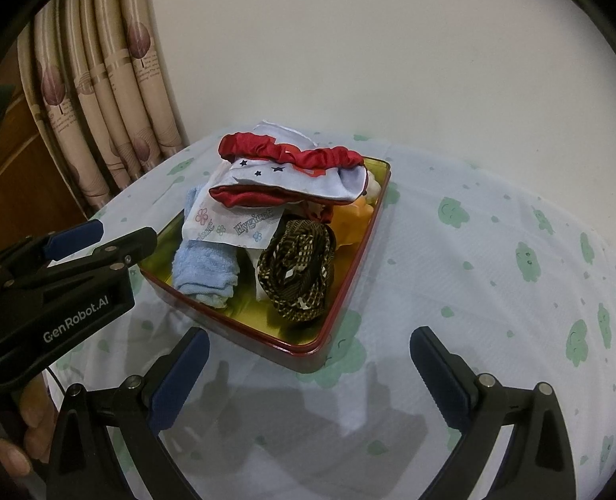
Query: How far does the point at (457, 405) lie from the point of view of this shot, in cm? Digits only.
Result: 5.7
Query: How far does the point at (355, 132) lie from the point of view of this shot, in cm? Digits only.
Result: 43.1
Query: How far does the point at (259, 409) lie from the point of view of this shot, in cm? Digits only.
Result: 14.6
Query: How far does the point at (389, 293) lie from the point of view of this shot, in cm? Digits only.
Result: 21.8
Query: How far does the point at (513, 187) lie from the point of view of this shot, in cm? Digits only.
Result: 31.9
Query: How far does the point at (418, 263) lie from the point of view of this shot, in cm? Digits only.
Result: 24.0
